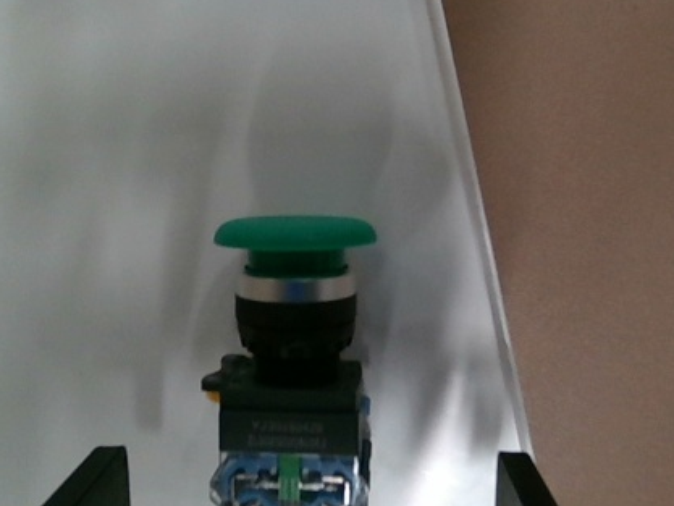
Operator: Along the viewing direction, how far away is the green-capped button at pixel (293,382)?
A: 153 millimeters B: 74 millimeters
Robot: A
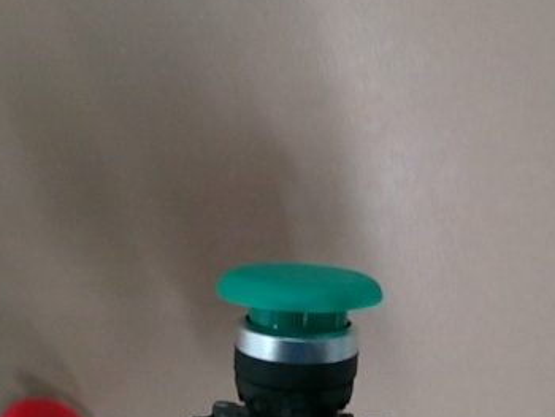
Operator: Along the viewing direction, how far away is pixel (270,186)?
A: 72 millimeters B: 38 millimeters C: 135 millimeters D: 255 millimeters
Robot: D
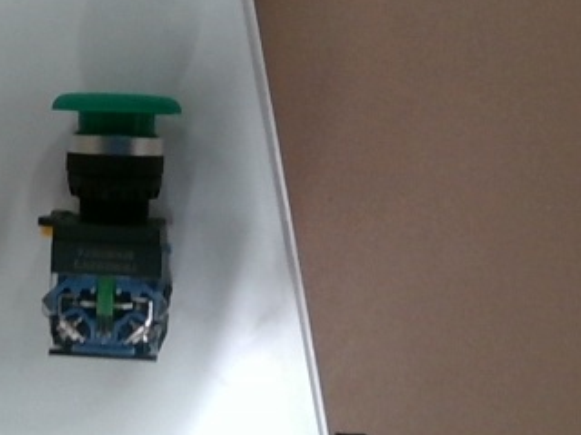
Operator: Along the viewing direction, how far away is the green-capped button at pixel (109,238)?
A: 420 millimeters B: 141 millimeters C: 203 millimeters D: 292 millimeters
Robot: C
